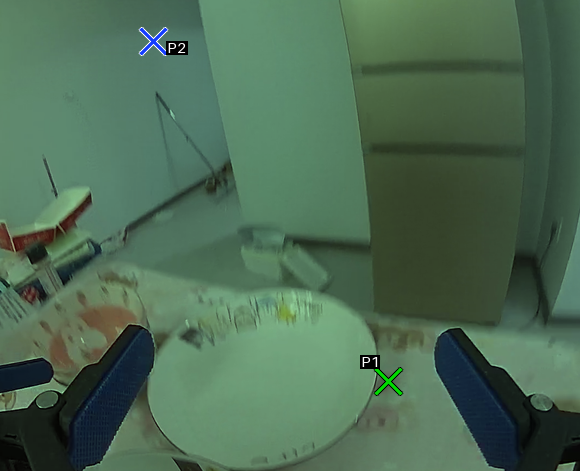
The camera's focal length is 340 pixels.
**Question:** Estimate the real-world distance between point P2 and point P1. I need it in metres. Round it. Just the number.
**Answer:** 3.3

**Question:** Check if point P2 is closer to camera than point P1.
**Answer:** no

